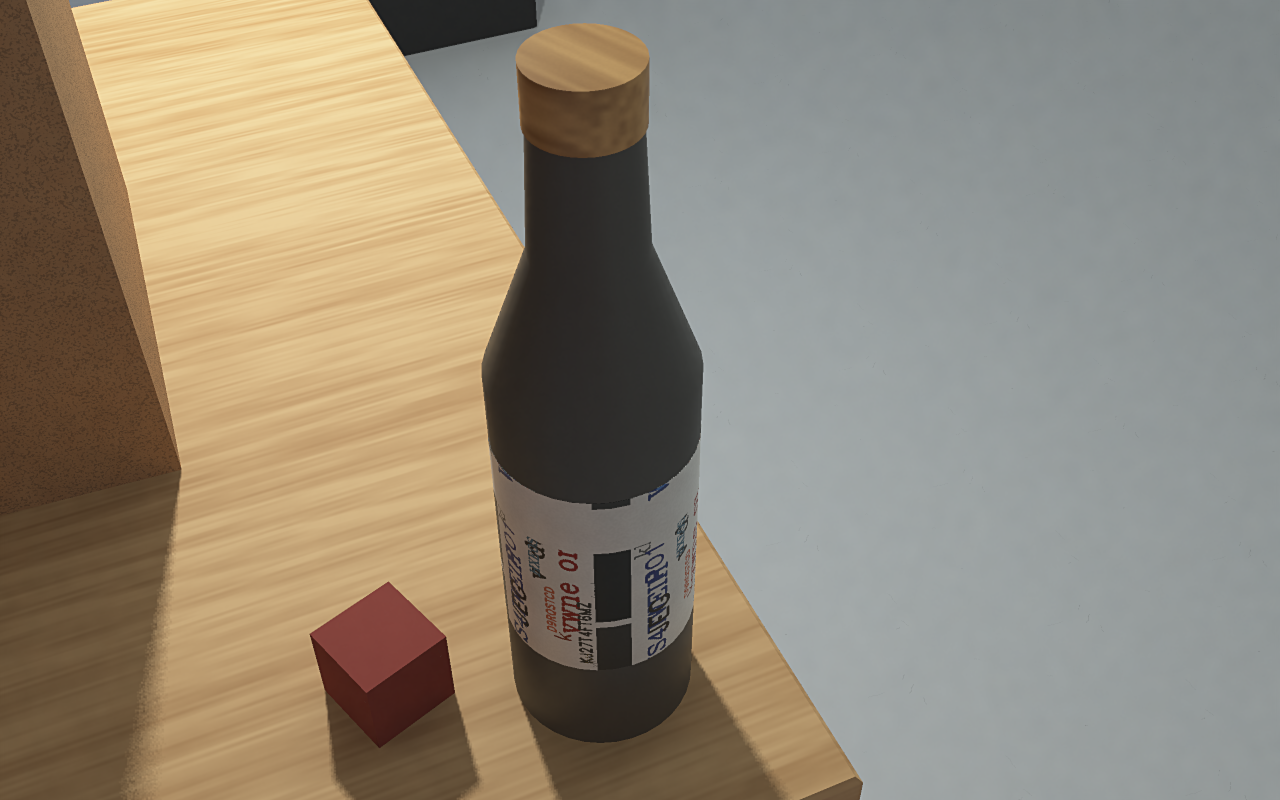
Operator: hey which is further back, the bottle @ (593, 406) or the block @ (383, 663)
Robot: The block.
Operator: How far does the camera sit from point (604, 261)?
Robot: 33.3 centimetres.
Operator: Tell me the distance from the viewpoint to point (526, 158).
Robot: 32.4 centimetres.
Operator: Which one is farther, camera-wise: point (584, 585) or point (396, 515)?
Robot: Point (396, 515).
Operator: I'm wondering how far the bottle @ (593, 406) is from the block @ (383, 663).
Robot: 13.5 centimetres.
